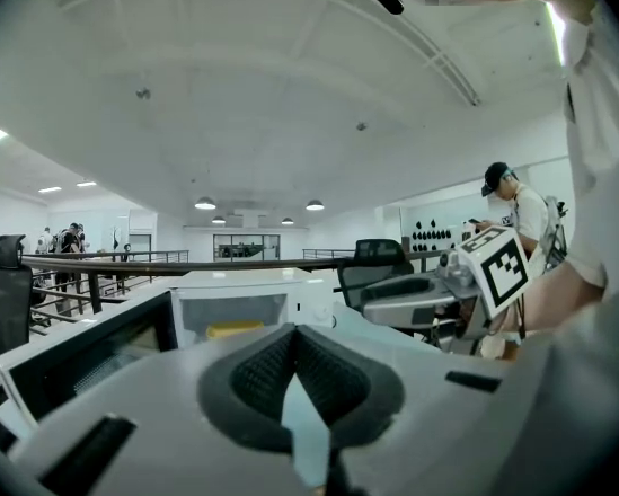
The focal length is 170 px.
Input: depth of the spot at pixel (386, 198)
In metres, please. Roughly is fine. Answer in JSON.
Output: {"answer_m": 4.1}
Input: depth of the spot at pixel (217, 149)
In metres, please. Roughly is fine. Answer in JSON.
Output: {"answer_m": 3.3}
Input: depth of the spot at pixel (266, 145)
In metres, please. Roughly is fine. Answer in JSON.
Output: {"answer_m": 3.5}
Input: depth of the spot at pixel (195, 242)
In metres, please. Roughly is fine. Answer in JSON.
Output: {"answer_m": 6.2}
